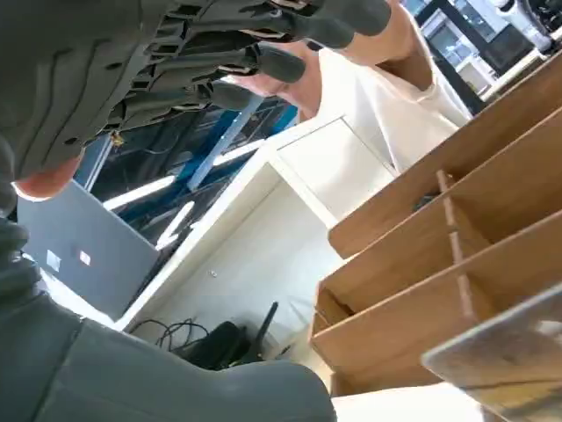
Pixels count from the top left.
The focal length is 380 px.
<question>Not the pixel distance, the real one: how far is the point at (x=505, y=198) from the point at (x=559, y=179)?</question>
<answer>23 millimetres</answer>
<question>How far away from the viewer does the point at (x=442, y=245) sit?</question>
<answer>193 millimetres</answer>
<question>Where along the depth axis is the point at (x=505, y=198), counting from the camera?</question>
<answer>172 millimetres</answer>
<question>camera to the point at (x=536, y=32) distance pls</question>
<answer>1600 millimetres</answer>
